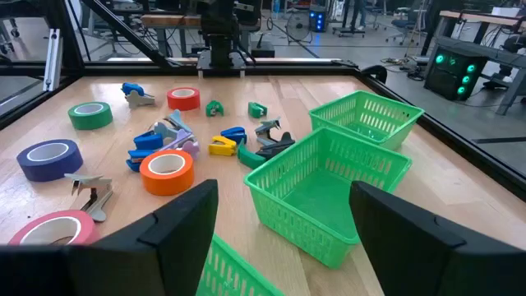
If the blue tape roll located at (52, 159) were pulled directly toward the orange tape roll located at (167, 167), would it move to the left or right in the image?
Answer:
right
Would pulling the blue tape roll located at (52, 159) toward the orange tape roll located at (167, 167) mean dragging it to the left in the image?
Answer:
no
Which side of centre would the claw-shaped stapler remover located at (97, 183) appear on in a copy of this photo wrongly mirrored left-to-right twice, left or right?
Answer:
left
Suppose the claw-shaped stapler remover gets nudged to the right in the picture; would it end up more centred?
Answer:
yes
